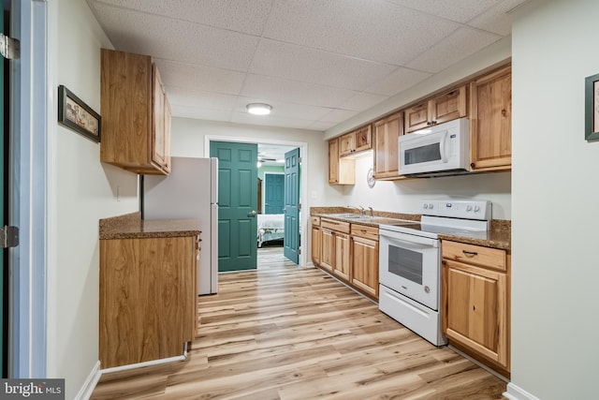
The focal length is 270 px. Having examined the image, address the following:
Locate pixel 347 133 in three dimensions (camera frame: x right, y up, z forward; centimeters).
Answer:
(76, 105, 425)

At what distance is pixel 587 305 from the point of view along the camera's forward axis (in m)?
1.33

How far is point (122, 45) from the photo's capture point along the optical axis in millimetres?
2102

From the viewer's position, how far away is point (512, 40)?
1.70m

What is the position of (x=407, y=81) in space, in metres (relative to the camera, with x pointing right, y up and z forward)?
(1.09, 1.19, 2.71)

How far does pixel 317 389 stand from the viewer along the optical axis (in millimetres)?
1688

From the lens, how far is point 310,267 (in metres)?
4.62

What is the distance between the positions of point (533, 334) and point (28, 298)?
2.56m

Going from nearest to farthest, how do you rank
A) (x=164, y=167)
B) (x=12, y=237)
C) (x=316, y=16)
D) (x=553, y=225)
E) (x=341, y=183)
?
(x=12, y=237) < (x=553, y=225) < (x=316, y=16) < (x=164, y=167) < (x=341, y=183)

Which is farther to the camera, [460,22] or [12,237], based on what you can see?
[460,22]

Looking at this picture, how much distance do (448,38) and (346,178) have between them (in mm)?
2688

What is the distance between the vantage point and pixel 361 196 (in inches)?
173

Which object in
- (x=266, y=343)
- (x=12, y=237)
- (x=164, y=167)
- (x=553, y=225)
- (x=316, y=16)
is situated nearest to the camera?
(x=12, y=237)

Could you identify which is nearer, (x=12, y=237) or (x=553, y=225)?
(x=12, y=237)

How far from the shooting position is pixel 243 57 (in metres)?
2.26

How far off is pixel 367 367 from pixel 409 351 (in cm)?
44

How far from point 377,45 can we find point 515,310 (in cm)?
203

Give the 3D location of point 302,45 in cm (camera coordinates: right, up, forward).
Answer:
(3, 119, 207)

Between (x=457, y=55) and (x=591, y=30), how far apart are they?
93cm

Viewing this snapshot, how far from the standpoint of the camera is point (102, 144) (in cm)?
182

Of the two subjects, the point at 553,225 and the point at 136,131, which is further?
the point at 136,131

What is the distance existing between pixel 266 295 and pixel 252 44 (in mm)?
2658

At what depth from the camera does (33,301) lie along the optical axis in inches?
45.9
